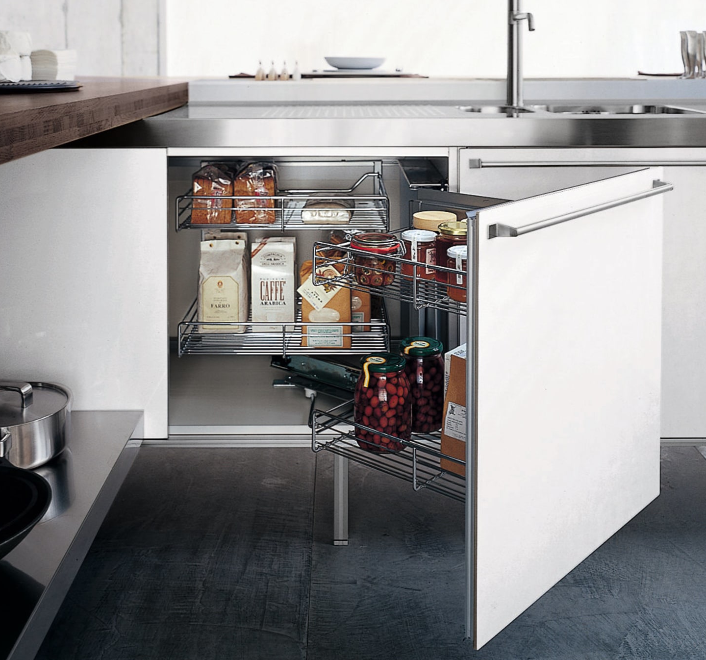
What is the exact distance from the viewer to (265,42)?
596cm

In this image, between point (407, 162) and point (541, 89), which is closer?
point (407, 162)

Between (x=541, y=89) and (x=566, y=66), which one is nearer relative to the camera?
(x=541, y=89)

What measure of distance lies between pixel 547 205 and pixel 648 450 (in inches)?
27.6

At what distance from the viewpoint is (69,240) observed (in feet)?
6.96

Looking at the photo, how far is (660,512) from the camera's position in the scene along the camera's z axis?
2.50 metres

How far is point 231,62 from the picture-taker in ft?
19.7

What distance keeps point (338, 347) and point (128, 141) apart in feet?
2.17

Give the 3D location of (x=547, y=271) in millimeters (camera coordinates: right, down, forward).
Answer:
(294, -89, 1586)

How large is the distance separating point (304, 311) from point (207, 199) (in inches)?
13.8

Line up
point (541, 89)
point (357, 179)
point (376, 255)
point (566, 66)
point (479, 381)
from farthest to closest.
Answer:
point (566, 66)
point (541, 89)
point (357, 179)
point (376, 255)
point (479, 381)

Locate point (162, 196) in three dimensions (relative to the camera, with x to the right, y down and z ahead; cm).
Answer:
(-39, -27, 213)

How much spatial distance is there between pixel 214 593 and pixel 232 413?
0.41m

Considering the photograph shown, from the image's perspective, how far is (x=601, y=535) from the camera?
73.9 inches

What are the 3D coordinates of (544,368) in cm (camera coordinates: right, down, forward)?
(29, 6, 162)

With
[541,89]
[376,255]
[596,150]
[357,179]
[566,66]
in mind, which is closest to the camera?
[376,255]

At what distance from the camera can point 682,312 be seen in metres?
2.27

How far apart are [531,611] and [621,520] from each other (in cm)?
26

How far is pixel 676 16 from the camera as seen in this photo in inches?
239

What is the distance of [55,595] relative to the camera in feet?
4.59

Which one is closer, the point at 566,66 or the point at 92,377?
the point at 92,377

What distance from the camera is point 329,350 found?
7.74 feet

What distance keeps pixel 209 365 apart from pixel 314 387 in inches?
13.1
